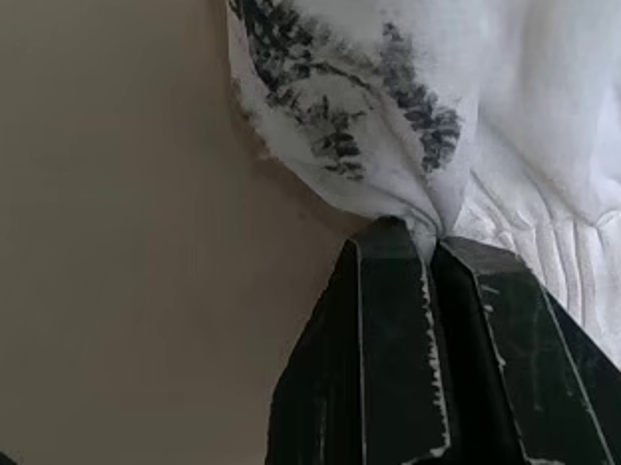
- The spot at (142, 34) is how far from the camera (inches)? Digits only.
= 3
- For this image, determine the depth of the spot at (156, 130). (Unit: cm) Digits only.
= 9
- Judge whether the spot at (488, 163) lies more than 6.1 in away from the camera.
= No
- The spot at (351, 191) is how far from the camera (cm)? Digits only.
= 8
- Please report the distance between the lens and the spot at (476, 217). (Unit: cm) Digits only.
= 10
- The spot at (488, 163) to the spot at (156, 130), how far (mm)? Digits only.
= 39
